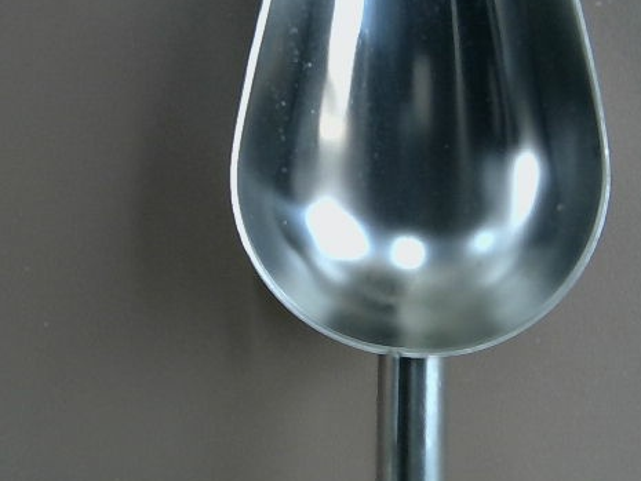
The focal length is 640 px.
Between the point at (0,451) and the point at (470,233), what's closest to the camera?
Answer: point at (470,233)
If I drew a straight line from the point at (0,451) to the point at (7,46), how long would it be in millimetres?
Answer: 145
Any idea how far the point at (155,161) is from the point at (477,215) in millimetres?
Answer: 109
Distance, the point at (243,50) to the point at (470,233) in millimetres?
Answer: 96
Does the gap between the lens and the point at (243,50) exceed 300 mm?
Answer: no
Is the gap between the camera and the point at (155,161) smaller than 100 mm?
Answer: no
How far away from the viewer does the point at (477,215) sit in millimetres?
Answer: 196
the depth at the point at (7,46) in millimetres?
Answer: 221
